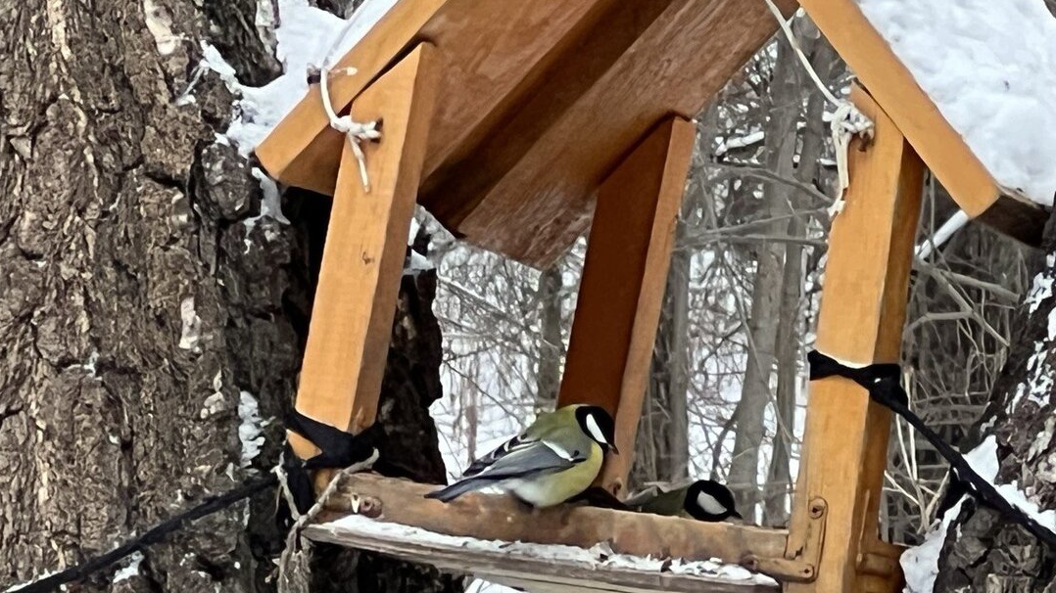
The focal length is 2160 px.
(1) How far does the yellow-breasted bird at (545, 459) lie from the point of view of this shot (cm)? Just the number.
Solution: 140.0
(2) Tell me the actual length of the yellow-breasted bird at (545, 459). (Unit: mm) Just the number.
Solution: 126
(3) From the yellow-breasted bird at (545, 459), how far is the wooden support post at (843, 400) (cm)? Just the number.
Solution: 20.1
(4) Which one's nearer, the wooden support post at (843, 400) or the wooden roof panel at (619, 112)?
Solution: wooden support post
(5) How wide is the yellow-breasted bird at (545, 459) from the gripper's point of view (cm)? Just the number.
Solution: 5.4
